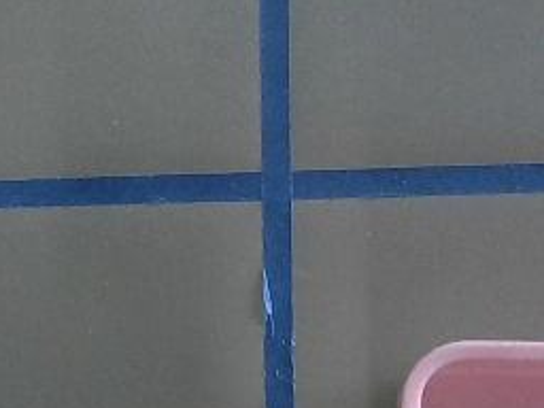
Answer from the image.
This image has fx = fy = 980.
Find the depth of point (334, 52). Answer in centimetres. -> Approx. 34.5 centimetres.
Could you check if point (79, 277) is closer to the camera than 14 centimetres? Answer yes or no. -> No.
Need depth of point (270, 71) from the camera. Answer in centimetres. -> Approx. 34.5 centimetres.
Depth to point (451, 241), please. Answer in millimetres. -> Approx. 336 millimetres.
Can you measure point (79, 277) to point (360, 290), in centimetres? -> Approx. 9.7 centimetres.
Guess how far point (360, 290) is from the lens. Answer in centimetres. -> Approx. 33.5 centimetres.
